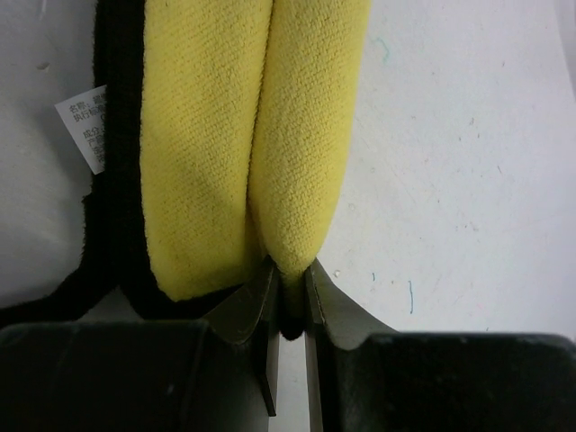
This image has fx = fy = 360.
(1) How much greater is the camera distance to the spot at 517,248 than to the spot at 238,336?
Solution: ~27.1 centimeters.
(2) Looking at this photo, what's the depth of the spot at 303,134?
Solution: ~11.9 centimeters.
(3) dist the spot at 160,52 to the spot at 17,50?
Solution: ~3.8 centimeters.
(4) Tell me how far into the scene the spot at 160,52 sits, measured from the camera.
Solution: ~10.7 centimeters.
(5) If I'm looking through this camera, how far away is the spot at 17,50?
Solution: ~9.7 centimeters.
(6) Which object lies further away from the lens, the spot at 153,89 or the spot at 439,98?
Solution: The spot at 439,98.
